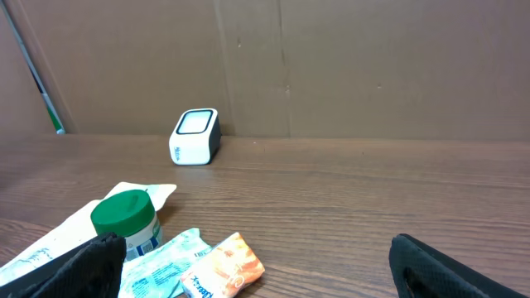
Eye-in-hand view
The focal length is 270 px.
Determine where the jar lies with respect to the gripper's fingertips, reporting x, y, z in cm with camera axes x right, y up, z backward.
(-15.4, -4.0, -20.3)

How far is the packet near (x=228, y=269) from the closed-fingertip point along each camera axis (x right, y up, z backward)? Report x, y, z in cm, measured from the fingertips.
(-3.4, -8.9, -17.9)

